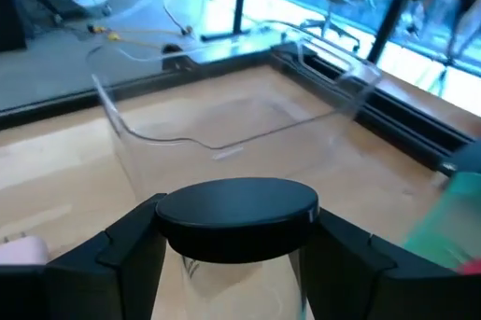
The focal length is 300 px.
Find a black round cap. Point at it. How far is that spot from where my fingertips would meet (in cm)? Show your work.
Where the fingertips would meet: pixel (226, 208), depth: about 11.0 cm
Black round cap: pixel (239, 220), depth: about 7.4 cm
Ahead = object depth - fingertip depth = 7.4 - 11.0 = -3.6 cm
Right of the fingertips: about 0.0 cm
Down from the fingertips: about -0.3 cm
Straight-line distance = sqrt(ahead^2 + right^2 + down^2) = sqrt((-3.6)^2 + 0.0^2 + (-0.3)^2) = 3.6 cm
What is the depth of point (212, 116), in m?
0.405
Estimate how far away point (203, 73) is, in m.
0.470
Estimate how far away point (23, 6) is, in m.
2.528
